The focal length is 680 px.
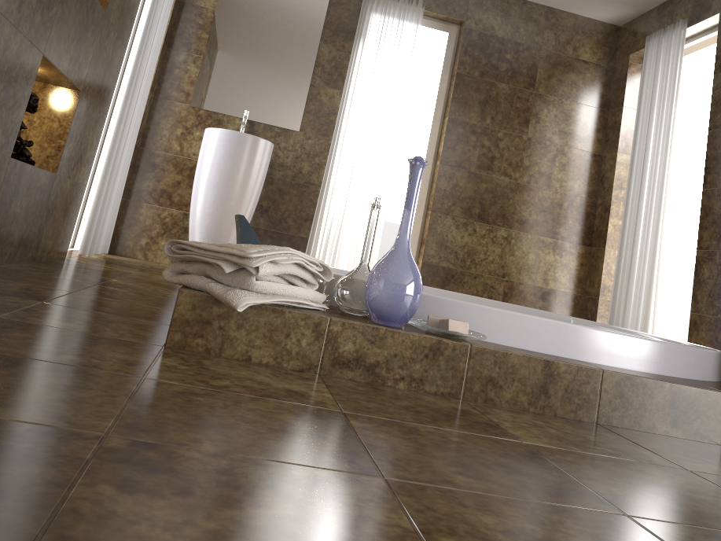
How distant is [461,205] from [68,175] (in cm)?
283

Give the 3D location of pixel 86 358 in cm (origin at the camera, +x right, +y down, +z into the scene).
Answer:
(-47, 14, 123)

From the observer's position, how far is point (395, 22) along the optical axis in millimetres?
4771

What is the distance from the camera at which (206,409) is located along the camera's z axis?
41.9 inches

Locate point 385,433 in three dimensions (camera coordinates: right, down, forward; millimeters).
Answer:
(40, 248, 1149)

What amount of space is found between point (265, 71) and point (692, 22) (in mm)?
2916

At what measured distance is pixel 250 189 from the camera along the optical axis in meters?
4.30

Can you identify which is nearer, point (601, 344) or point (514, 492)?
point (514, 492)

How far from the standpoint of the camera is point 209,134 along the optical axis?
4.27 metres

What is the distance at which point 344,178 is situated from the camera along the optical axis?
4.74 m

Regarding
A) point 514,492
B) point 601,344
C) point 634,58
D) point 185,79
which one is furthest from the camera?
point 634,58

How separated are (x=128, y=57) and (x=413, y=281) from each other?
344cm

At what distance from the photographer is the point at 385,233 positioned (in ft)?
24.6

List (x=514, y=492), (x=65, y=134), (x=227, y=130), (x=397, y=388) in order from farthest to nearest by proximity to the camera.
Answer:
(x=227, y=130) > (x=65, y=134) > (x=397, y=388) > (x=514, y=492)

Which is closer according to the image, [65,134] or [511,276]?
[65,134]

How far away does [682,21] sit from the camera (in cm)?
426

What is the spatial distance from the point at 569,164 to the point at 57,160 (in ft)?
12.1

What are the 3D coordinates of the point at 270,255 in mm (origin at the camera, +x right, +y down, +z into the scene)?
(-198, -36, 1519)

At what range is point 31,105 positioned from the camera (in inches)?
95.9

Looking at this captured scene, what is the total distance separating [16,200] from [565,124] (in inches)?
156

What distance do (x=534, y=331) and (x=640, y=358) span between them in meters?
0.31

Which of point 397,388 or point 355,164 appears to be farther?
point 355,164

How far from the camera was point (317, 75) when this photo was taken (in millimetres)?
4717
